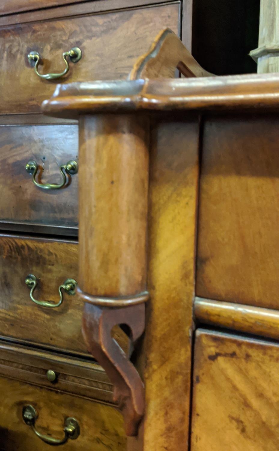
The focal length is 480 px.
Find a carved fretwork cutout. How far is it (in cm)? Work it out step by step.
Location: (117, 357)
Edge pixels: (105, 307), (136, 433)
Span in the image = √((136 - 105)² + (433 - 307)²) = 130 px
Actual span ≈ 10.7 cm
Distance = focal length × actual span / span in the image = 480 × 10.7 / 130 = 39.5 cm
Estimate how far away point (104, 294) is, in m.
0.378
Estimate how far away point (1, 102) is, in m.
0.695
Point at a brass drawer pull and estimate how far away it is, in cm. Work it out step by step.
Location: (55, 442)
Edge pixels: (22, 416), (77, 436)
Span in the image = √((77 - 22)² + (436 - 416)²) = 59 px
Actual span ≈ 8.8 cm
Distance = focal length × actual span / span in the image = 480 × 8.8 / 59 = 71.6 cm
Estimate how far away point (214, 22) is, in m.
0.660
